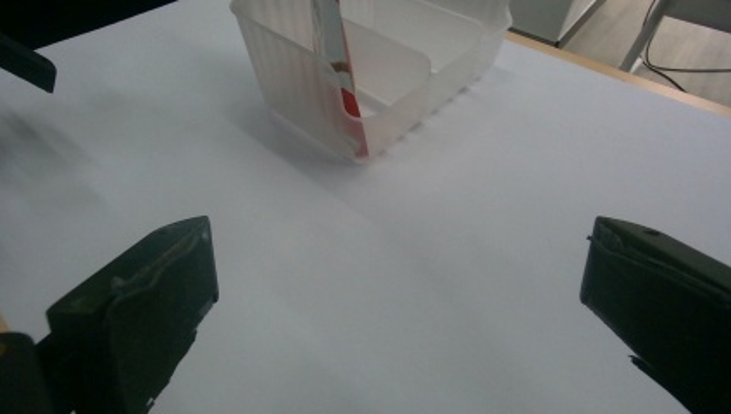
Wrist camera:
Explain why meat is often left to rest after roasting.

Resting lets the juices settle back through the meat, so less runs out when it's carved.

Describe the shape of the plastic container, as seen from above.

Roughly rectangular

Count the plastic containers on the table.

One

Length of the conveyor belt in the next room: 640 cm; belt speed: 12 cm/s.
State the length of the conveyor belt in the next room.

640 cm

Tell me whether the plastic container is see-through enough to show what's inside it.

Yes, it's translucent.

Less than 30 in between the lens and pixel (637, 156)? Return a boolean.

true

